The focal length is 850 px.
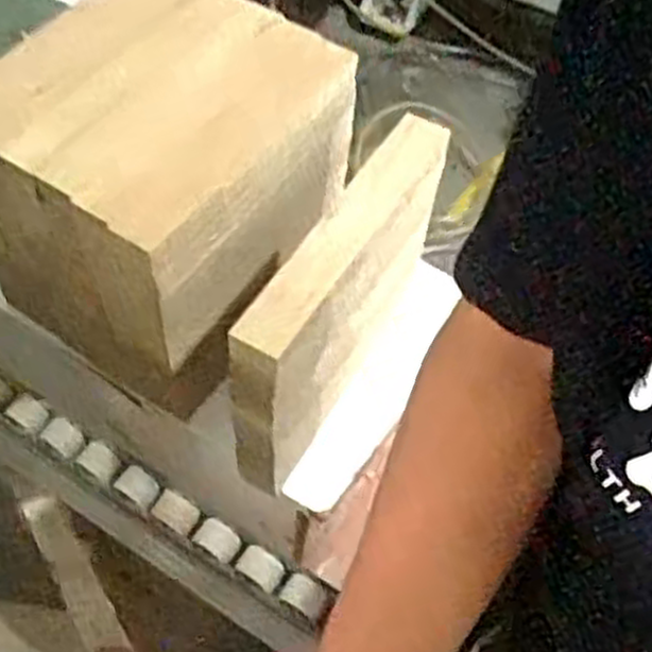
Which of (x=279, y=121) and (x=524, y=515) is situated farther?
(x=279, y=121)

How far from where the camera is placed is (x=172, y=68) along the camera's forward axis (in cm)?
77.3

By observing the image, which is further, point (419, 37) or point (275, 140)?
point (419, 37)

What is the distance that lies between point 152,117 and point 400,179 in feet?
0.738

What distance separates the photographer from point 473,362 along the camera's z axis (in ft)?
1.567

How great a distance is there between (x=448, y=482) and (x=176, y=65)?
484mm

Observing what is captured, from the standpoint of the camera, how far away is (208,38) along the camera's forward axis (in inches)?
31.51

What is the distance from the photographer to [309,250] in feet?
2.305

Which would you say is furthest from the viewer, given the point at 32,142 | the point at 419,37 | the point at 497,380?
the point at 419,37

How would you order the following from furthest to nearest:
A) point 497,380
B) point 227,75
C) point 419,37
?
point 419,37
point 227,75
point 497,380

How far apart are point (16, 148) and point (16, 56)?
0.374 ft

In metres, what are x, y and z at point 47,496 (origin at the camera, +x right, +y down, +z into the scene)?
(-0.298, 0.182, 0.872)

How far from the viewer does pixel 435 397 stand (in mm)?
485

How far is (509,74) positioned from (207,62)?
1595 mm

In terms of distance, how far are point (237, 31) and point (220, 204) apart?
20.4 centimetres

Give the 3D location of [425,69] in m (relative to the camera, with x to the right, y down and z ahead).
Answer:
(0.243, -0.648, 2.212)

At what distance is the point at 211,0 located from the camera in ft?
2.733

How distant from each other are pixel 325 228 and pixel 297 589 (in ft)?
0.960

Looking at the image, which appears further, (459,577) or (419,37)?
(419,37)

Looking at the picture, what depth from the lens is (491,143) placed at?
2.043 meters

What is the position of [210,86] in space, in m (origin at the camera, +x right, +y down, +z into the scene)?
(-0.107, -0.219, 0.779)

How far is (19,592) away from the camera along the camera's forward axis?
0.819 m

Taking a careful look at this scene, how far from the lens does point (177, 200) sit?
2.242ft
